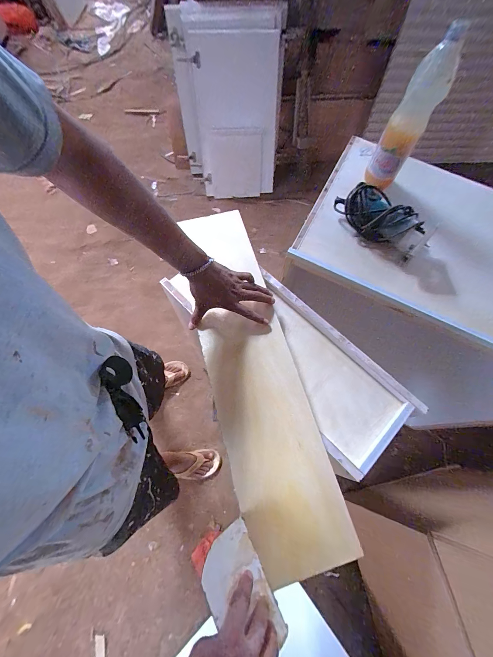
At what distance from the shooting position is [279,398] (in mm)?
519

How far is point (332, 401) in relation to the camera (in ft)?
1.874

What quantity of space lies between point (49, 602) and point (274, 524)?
1.167m

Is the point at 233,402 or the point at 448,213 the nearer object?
the point at 233,402

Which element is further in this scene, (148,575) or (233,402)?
(148,575)

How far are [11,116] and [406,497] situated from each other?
4.311 ft

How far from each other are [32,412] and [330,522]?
45.3 cm

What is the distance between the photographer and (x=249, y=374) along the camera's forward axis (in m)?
0.536

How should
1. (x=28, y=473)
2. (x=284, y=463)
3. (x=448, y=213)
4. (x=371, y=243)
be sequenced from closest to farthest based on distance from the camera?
1. (x=28, y=473)
2. (x=284, y=463)
3. (x=371, y=243)
4. (x=448, y=213)

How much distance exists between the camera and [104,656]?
0.955 meters

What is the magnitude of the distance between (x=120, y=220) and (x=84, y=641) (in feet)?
4.706

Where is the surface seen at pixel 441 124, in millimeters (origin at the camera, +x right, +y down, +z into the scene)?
(451, -472, 629)

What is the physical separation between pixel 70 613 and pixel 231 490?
2.248 feet

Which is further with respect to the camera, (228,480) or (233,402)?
(228,480)

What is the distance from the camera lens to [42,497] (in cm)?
21.5

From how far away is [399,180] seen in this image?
2.870ft

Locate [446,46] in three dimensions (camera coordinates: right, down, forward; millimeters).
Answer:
(375, -529, 510)

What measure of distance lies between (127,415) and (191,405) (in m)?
0.983

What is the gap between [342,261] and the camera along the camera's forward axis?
741 millimetres

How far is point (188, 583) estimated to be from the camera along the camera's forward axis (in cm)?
105.4

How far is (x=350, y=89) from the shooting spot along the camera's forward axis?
486 millimetres

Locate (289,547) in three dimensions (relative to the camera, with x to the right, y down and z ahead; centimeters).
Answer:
(6.9, 35.2, 43.8)

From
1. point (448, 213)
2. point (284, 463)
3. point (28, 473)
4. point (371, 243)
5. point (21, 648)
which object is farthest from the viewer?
point (21, 648)
